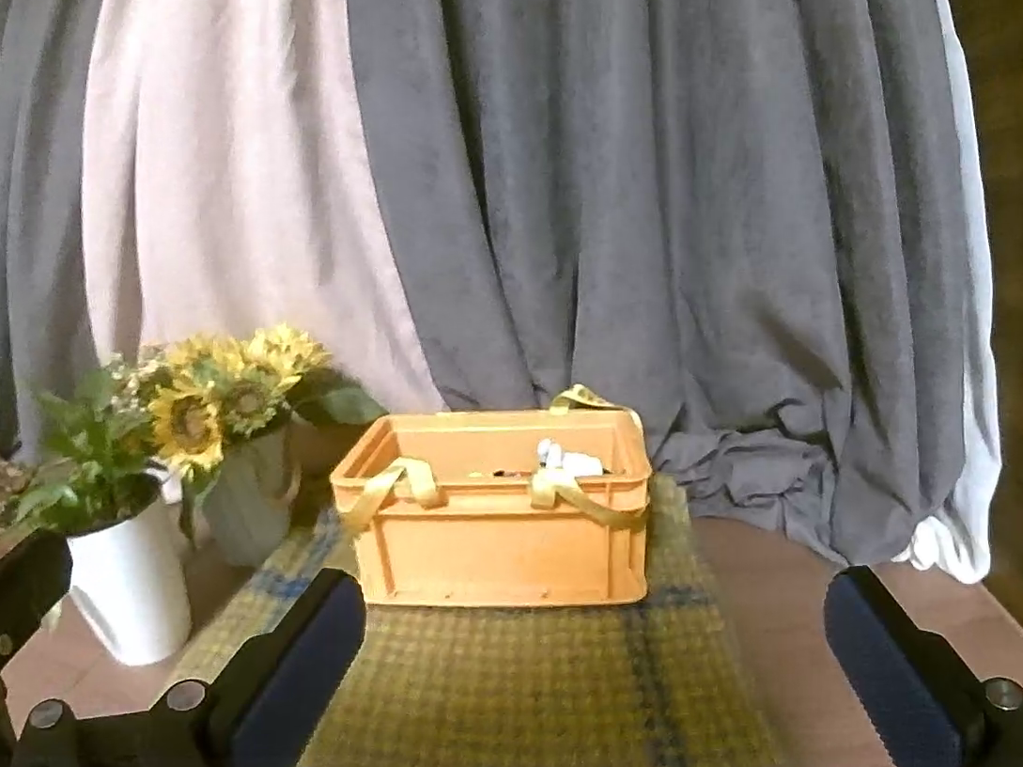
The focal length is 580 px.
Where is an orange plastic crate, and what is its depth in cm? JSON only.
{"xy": [495, 521], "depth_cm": 50.6}
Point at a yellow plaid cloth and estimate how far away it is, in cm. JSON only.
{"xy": [528, 743], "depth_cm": 37.2}
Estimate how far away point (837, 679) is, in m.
0.428
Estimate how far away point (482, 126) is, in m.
0.585
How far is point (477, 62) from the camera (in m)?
0.549
